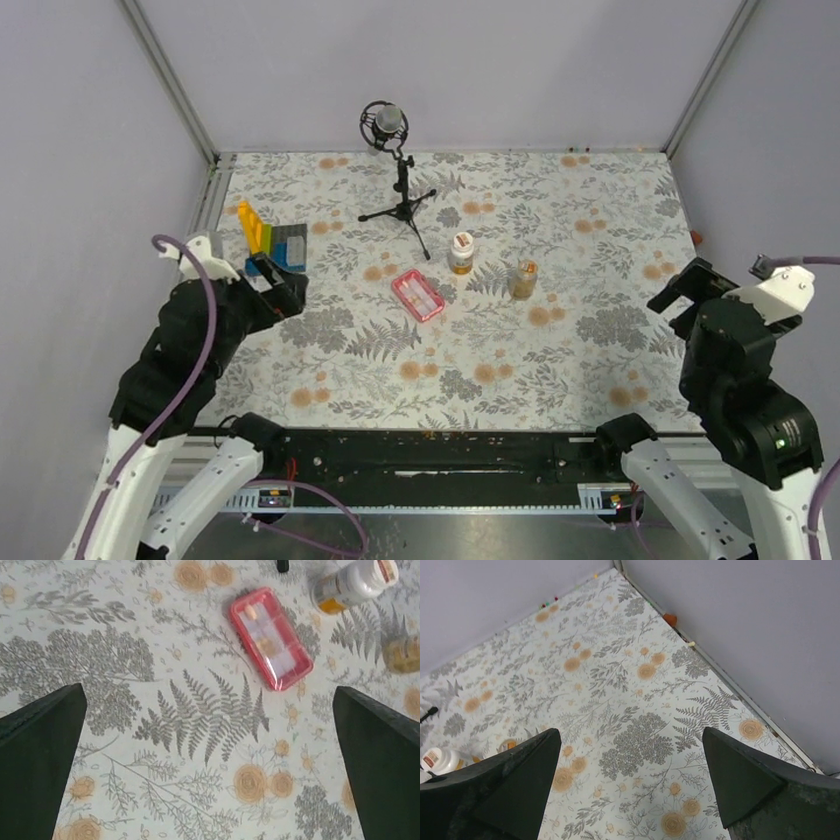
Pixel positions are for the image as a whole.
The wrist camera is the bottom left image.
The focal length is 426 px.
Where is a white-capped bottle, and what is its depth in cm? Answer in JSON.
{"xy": [354, 582], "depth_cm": 49.2}
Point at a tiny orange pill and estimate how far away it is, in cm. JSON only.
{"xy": [250, 609], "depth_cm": 49.4}
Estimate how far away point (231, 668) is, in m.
0.48
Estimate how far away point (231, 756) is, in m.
0.45
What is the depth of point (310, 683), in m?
0.52
